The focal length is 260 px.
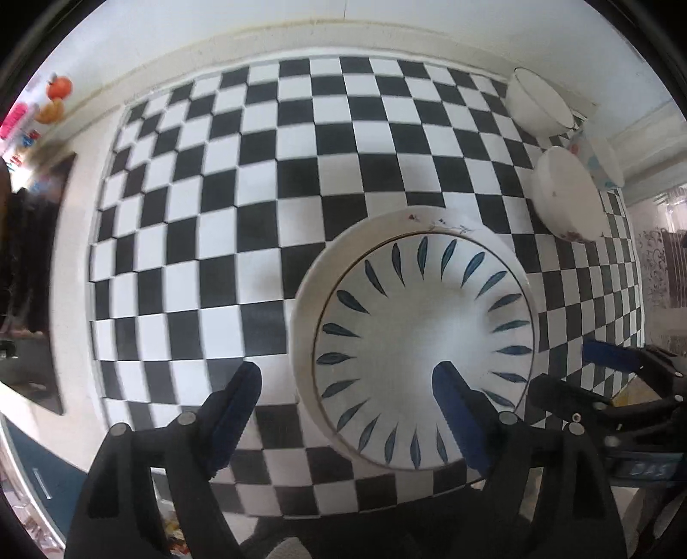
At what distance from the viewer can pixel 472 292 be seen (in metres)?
0.192

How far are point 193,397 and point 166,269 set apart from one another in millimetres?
120

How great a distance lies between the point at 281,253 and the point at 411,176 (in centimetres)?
14.2

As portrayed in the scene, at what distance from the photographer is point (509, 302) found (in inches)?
7.10

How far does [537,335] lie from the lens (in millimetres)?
174

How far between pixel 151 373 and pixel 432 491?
1.013 ft

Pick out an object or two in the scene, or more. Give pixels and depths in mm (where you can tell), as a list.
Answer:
- leaf-patterned bowl [423,340]: 198 mm
- white bowl [314,274]
- checkered counter [206,180]: 212 mm

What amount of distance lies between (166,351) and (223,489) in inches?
5.99

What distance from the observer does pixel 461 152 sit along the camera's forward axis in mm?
238

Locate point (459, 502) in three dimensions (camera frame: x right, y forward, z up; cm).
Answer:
(13.3, 20.4, -24.1)

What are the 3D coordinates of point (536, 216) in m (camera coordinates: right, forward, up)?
(0.232, 0.239, 0.090)

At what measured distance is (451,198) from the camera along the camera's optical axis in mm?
230

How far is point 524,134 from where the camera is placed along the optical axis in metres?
0.255

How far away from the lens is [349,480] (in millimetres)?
200

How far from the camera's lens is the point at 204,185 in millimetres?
211
